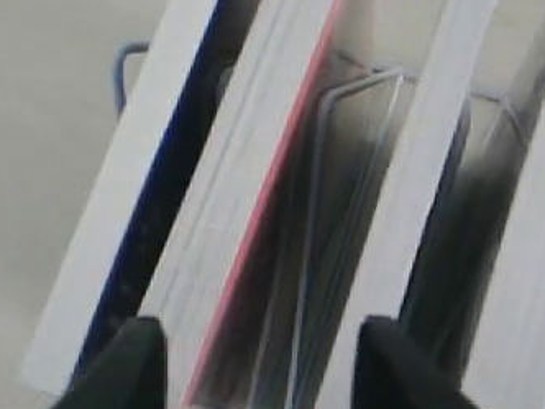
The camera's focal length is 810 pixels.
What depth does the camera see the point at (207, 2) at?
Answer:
Roughly 20.6 cm.
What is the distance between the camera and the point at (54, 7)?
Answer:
I'd say 43.9 cm.
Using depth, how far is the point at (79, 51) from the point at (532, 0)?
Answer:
Somewhere around 23.8 cm.
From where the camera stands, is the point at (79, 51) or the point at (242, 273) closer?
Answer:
Going with the point at (242, 273).
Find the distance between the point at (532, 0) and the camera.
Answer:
It's about 41.0 cm away.
